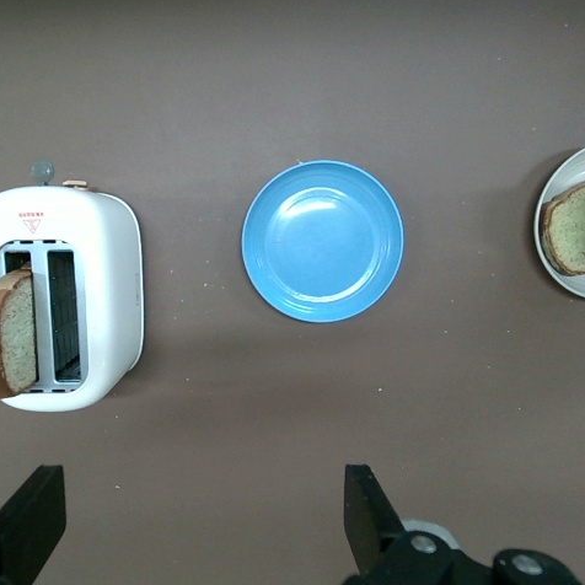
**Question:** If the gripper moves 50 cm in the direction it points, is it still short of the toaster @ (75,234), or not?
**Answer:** no

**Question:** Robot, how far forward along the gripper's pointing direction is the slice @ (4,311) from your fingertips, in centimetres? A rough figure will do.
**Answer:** 24 cm

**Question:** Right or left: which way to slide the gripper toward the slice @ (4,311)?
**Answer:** left

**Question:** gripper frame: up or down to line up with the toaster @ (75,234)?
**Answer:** up

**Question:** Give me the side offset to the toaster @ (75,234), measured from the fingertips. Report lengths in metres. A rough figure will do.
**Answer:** 0.14 m left

